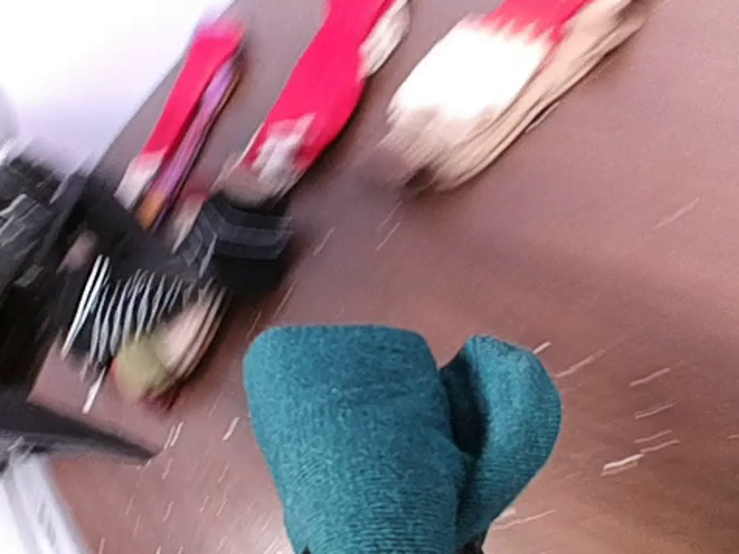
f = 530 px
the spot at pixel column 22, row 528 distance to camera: 14.5 in
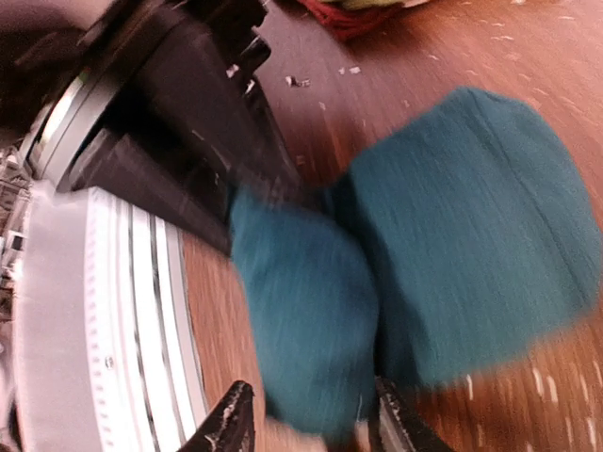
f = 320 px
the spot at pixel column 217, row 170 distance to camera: 3.6 in
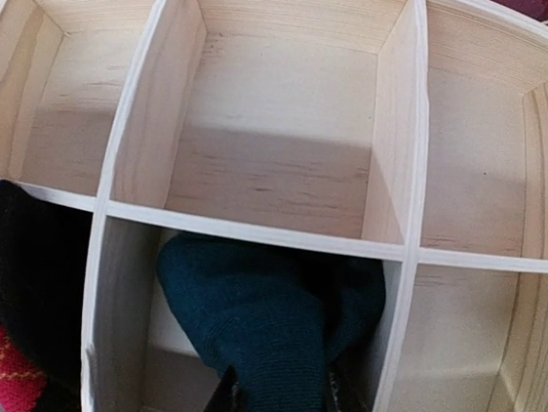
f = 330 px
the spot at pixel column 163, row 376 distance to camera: 4.8 in
